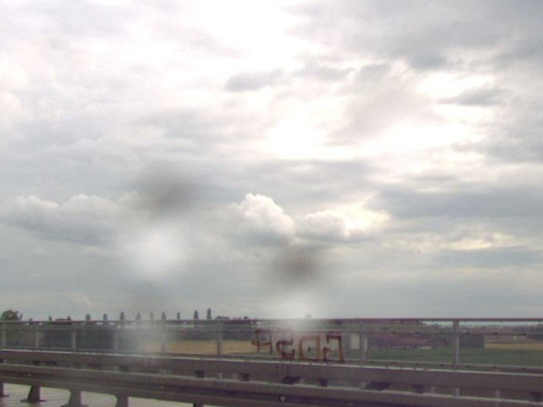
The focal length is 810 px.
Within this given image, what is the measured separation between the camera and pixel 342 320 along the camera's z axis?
42.1 feet

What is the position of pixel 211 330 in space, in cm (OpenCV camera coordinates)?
(-112, 234, 1528)

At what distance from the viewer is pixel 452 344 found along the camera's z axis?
11.0m

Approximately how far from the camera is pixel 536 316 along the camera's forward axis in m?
10.2

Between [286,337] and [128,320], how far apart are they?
4794mm

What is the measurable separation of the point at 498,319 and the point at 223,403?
157 inches

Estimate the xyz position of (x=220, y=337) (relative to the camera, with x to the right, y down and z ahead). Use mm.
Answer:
(-945, 2441, 15088)

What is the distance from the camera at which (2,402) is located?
43.7ft

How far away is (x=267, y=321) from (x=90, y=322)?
5.89 meters

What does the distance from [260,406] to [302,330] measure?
4.58 meters

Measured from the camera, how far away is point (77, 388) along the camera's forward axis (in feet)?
38.8

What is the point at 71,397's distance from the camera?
12431 mm

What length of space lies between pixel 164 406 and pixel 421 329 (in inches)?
161

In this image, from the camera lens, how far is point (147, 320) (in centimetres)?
1687

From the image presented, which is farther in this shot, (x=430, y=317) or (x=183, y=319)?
(x=183, y=319)

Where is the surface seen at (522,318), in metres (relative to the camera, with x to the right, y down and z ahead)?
(3.33, 1.47, 10.35)

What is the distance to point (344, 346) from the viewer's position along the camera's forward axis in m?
42.4

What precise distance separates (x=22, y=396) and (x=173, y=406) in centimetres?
376

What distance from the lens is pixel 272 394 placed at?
8.81 metres
